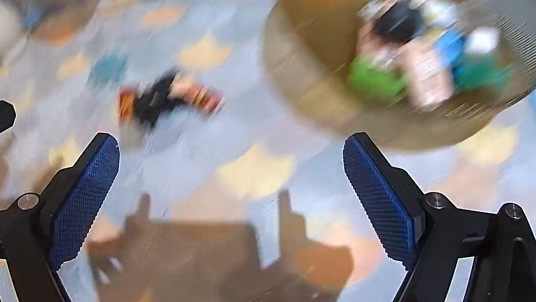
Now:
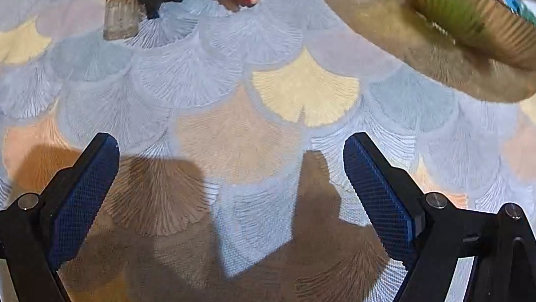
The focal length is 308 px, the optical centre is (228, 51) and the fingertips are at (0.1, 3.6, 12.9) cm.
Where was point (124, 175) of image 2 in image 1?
[130, 234]
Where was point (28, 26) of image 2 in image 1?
[70, 141]
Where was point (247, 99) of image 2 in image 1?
[216, 184]
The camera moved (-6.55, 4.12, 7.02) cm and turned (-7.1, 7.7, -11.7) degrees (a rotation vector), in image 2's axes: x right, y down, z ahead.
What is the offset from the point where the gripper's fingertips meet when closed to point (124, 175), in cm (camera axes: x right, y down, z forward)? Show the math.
Same point in image 1: (130, 234)
Lens distortion: too large to triangulate
Estimated depth ≈ 12.6 cm
Right of the camera ≈ -4.7 cm
Down from the camera ≈ 5.6 cm
From the fingertips = (right, down, depth) − fingertips = (-4.7, 5.6, 12.6) − (0.1, 3.6, 12.9) = (-4.8, 2.0, -0.3) cm
Would closing now pinch that exact spot? no
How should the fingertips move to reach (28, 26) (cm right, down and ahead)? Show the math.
Same point in image 1: (70, 141)
Lens distortion: too large to triangulate
Estimated depth ≈ 19.1 cm
Right of the camera ≈ -14.8 cm
Down from the camera ≈ -1.8 cm
From the fingertips = (right, down, depth) − fingertips = (-14.8, -1.8, 19.1) − (0.1, 3.6, 12.9) = (-14.9, -5.4, 6.2) cm
Would closing now pinch that exact spot? no
